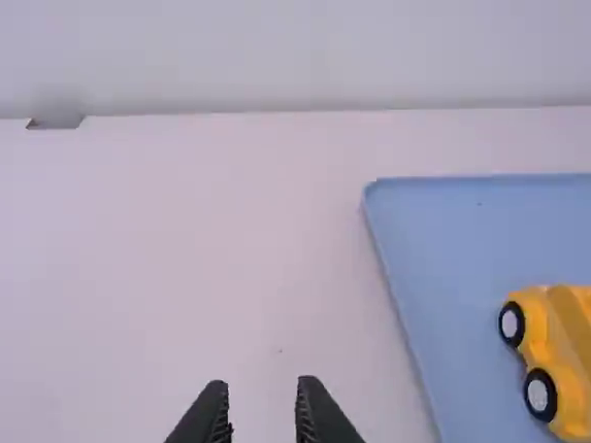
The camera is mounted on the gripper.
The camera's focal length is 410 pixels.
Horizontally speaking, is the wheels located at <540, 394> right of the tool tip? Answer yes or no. Yes
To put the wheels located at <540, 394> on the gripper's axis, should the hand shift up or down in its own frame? Down
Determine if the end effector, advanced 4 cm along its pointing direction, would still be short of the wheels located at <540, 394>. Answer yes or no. Yes
